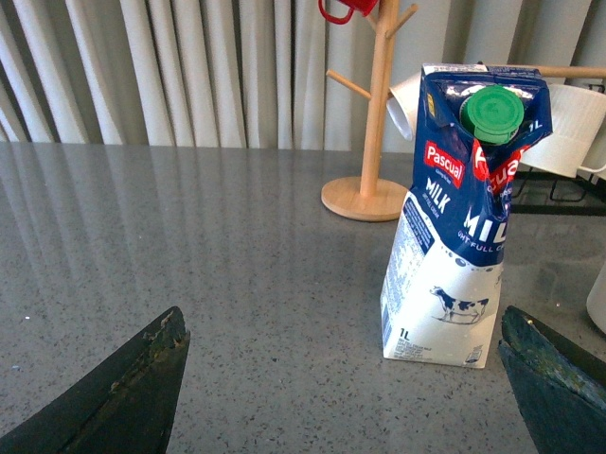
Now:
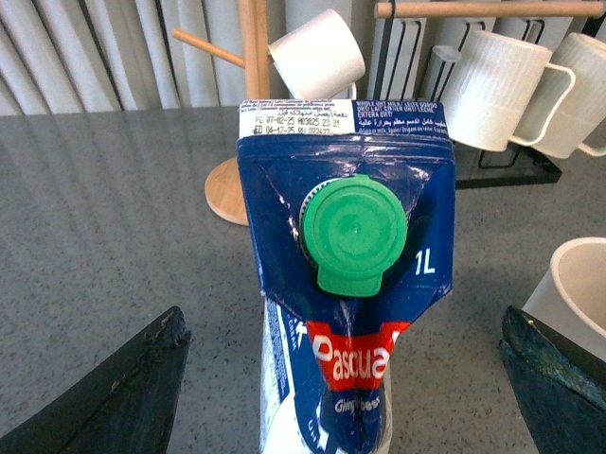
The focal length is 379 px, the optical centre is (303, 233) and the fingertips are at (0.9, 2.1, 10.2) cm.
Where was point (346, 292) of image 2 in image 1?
[490, 140]
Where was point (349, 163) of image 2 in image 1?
[489, 84]
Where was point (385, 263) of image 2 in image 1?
[512, 127]
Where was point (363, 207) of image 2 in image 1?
[499, 100]
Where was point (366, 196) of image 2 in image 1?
[501, 94]
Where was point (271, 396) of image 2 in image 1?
[413, 262]
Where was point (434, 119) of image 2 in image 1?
[534, 73]
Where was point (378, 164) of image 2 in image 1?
[504, 85]
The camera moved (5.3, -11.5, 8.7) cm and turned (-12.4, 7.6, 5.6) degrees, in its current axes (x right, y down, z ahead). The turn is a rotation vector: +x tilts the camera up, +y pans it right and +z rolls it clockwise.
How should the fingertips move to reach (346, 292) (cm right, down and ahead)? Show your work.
Match in image 1: (490, 140)
Lens distortion: small
Corrected for the turn = (490, 140) rotated by (12.4, -7.6, -5.6) degrees = (430, 38)
Shift in y = 38 - 292 = -254 px
Pixels from centre = 38 - 233 = -195 px
Depth = (focal length * move down - pixels from centre * move ahead) / shift = (379 * (-11.5) - (-195) * 8.7) / (-254) = (-4358.5 - (-1696.5)) / (-254) = -2662 / (-254) = 10.5 cm
Right of the camera = (x - centre x) * depth / focal length = (346 - 303) * 10.5 / 379 = 1.2 cm
Down from the camera = (y - centre y) * depth / focal length = (292 - 233) * 10.5 / 379 = 1.6 cm
Offset = (right, down, depth) - fingertips = (1.2, 1.6, 10.5) - (0.9, 2.1, 10.2) = (0.3, -0.5, 0.3) cm
Would closing now pinch that exact spot? maybe
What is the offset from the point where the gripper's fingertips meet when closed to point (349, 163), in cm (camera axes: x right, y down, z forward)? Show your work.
Match in image 1: (489, 84)
Lens distortion: small
Corrected for the turn = (489, 84) rotated by (12.4, -7.6, -5.6) degrees = (428, -26)
Shift in y = -26 - 163 = -189 px
Pixels from centre = -26 - 233 = -259 px
Depth = (focal length * move down - pixels from centre * move ahead) / shift = (379 * (-11.5) - (-259) * 8.7) / (-189) = (-4358.5 - (-2253.3)) / (-189) = -2105.2 / (-189) = 11.1 cm
Right of the camera = (x - centre x) * depth / focal length = (349 - 303) * 11.1 / 379 = 1.3 cm
Down from the camera = (y - centre y) * depth / focal length = (163 - 233) * 11.1 / 379 = -2.1 cm
Offset = (right, down, depth) - fingertips = (1.3, -2.1, 11.1) - (0.9, 2.1, 10.2) = (0.4, -4.2, 0.9) cm
Would closing now pinch that exact spot? no
